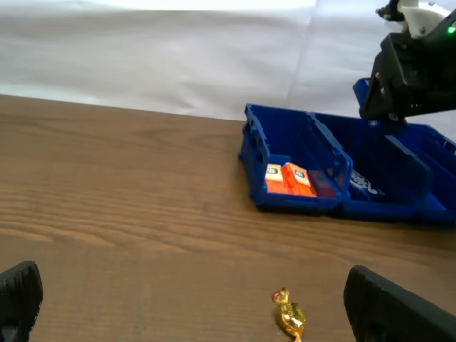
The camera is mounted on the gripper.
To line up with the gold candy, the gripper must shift right.
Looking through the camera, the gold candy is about 10.3 inches away.
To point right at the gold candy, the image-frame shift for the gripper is down.
